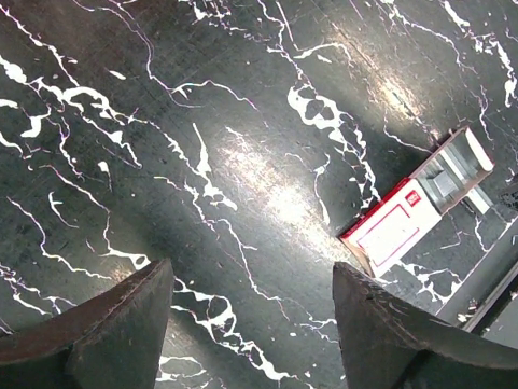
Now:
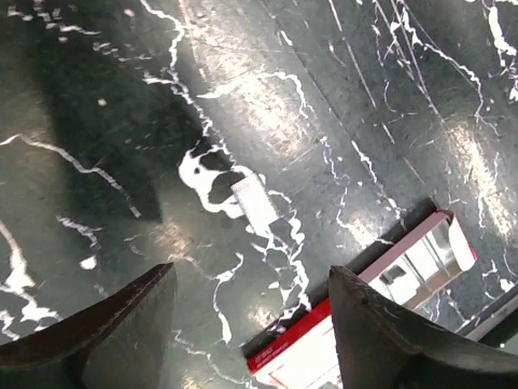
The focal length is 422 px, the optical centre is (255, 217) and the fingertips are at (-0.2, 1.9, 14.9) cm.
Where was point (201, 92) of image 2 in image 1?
[295, 55]
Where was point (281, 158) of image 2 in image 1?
[343, 91]
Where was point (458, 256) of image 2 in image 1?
[481, 161]
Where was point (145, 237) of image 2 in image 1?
[272, 141]
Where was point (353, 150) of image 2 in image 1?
[384, 86]
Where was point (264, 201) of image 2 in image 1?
[337, 118]
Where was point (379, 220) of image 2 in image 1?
[413, 133]
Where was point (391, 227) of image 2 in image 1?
[423, 138]
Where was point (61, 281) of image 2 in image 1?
[226, 170]
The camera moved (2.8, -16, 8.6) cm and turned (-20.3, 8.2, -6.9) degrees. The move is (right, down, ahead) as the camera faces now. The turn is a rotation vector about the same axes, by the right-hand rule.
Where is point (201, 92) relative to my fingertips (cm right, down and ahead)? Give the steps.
In image 1: (295, 55)
Lens distortion: small
Corrected for the turn = (295, 55) rotated by (20.3, -8.2, 6.9) degrees = (270, -147)
Parallax in y = -147 - 92 = -239 px
Pixels from centre = -147 - 217 = -364 px
Depth = (focal length * move down - pixels from centre * move ahead) / parallax = (422 * (-16) - (-364) * 8.6) / (-239) = (-6752 - (-3130.4)) / (-239) = -3621.6 / (-239) = 15.2 cm
Right of the camera = (x - centre x) * depth / focal length = (201 - 255) * 15.2 / 422 = -1.9 cm
Down from the camera = (y - centre y) * depth / focal length = (92 - 217) * 15.2 / 422 = -4.5 cm
From the fingertips = (right, down, depth) - fingertips = (-1.9, -4.5, 15.2) - (-0.2, 1.9, 14.9) = (-1.7, -6.4, 0.3) cm
Between the fingers? no
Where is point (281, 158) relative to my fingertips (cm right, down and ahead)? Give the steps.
In image 1: (343, 91)
Lens distortion: small
Corrected for the turn = (343, 91) rotated by (20.3, -8.2, 6.9) degrees = (318, -83)
Parallax in y = -83 - 158 = -241 px
Pixels from centre = -83 - 217 = -300 px
Depth = (focal length * move down - pixels from centre * move ahead) / parallax = (422 * (-16) - (-300) * 8.6) / (-241) = (-6752 - (-2580)) / (-241) = -4172 / (-241) = 17.3 cm
Right of the camera = (x - centre x) * depth / focal length = (281 - 255) * 17.3 / 422 = 1.1 cm
Down from the camera = (y - centre y) * depth / focal length = (158 - 217) * 17.3 / 422 = -2.4 cm
From the fingertips = (right, down, depth) - fingertips = (1.1, -2.4, 17.3) - (-0.2, 1.9, 14.9) = (1.3, -4.3, 2.4) cm
Between the fingers? no
